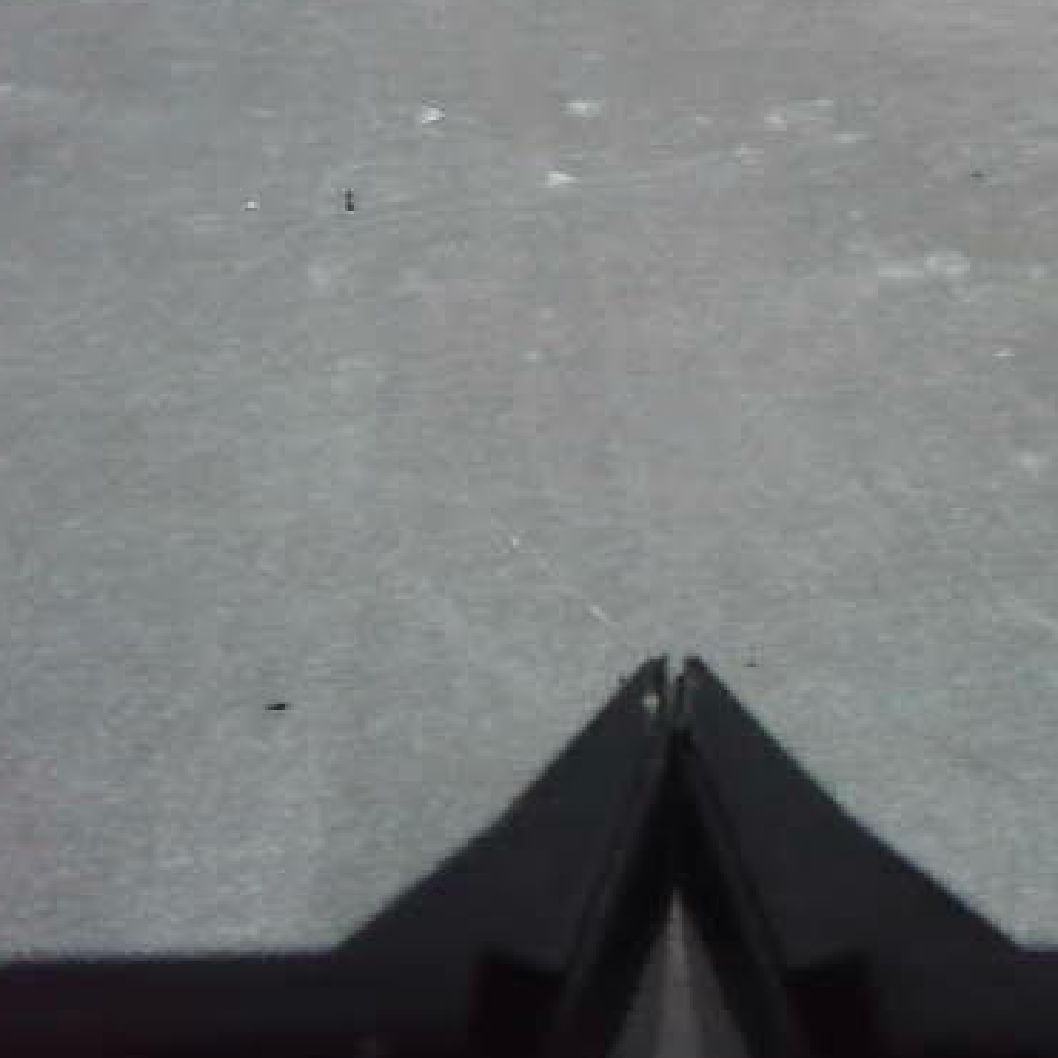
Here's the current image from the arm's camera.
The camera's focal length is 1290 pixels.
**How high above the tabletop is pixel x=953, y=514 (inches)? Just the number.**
0

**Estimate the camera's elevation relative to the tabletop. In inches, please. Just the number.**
8

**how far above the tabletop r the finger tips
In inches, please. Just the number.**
4

